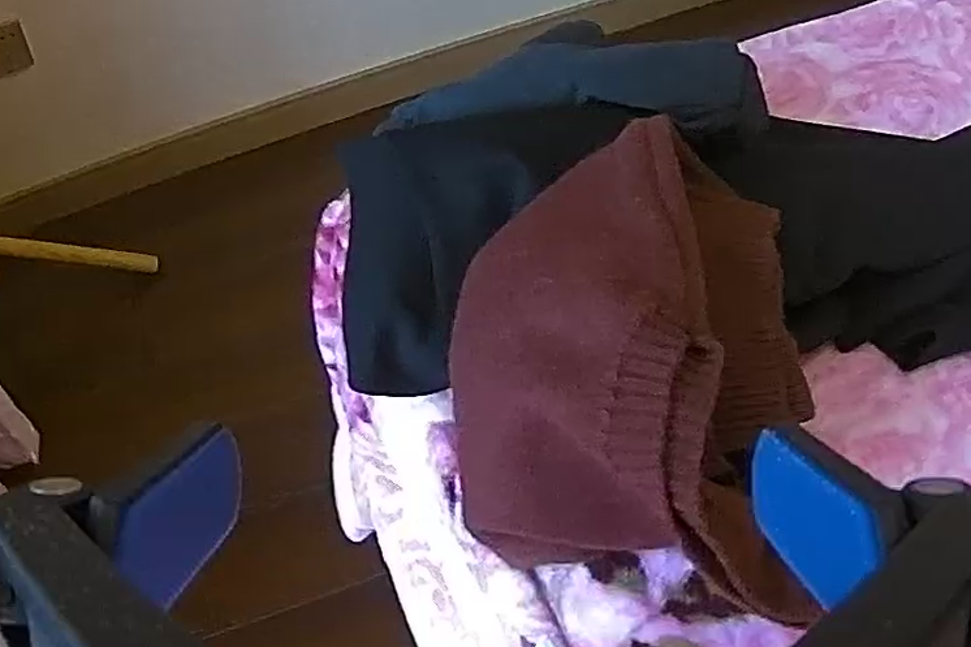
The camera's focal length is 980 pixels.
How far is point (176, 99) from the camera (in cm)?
142.2
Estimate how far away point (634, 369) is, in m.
0.400
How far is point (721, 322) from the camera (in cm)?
43.6
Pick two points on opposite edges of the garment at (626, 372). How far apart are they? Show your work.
True size: about 16.5 cm
Endpoints: (452, 377), (801, 368)
Size in the image = sqrt((801 - 452)^2 + (377 - 368)^2) = 349 px
